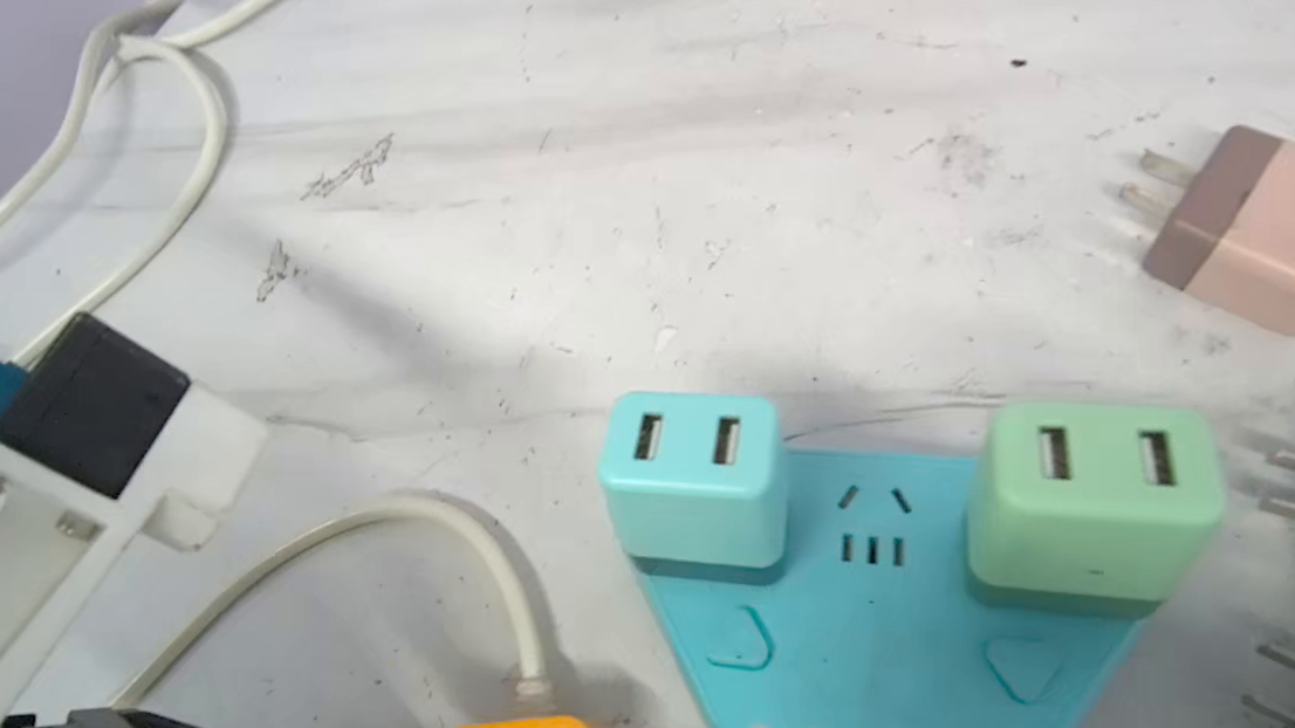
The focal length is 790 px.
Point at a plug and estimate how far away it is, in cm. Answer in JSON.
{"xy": [1098, 493], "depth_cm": 15.2}
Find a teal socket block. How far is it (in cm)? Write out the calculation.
Pixel: (692, 468)
Edges: (598, 474), (788, 485)
Size in the image = √((788 − 598)² + (485 − 474)²) = 190 px
Actual size ≈ 4.2 cm
Depth = focal length × actual size ÷ size in the image = 790 × 4.2 ÷ 190 = 17.5 cm
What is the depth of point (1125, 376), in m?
0.240
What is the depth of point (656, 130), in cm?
31.6
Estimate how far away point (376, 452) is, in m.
0.292
